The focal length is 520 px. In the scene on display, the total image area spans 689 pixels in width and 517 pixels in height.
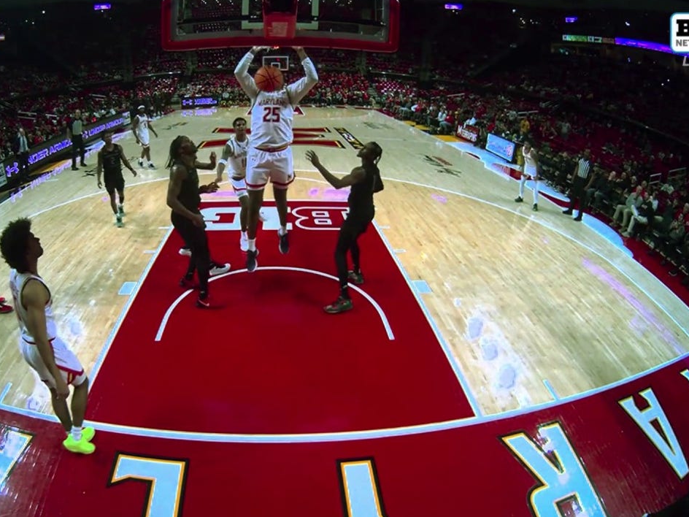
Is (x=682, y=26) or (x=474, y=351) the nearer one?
(x=474, y=351)

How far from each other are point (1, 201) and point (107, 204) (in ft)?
8.53

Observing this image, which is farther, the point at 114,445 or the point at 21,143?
the point at 21,143

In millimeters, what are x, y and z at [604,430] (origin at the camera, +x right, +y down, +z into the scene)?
(2203, 1462, 4594)

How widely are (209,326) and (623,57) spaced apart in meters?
24.0

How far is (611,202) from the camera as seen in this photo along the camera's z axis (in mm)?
10873

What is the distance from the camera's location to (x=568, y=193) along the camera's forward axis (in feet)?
41.7

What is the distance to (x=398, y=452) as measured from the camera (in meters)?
4.15

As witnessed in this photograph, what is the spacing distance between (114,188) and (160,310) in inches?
142

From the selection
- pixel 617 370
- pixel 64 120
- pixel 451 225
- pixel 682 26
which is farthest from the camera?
pixel 64 120

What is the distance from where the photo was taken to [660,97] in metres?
20.1

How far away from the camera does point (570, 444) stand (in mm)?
4402

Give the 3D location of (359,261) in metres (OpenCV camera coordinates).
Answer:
(0.20, 0.04, 7.34)

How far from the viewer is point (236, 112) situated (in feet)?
84.9

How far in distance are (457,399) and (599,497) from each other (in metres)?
1.29

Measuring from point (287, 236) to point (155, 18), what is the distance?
110ft

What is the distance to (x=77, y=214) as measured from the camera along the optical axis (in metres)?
9.72

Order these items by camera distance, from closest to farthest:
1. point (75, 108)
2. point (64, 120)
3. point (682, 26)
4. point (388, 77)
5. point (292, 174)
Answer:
point (292, 174) < point (682, 26) < point (64, 120) < point (75, 108) < point (388, 77)

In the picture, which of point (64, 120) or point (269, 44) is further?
point (64, 120)

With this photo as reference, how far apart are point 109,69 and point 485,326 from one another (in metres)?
33.1

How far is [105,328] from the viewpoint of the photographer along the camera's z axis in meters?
5.73

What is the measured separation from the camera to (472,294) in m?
6.95

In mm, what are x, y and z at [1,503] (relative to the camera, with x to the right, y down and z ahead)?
(-2412, 1724, 3537)
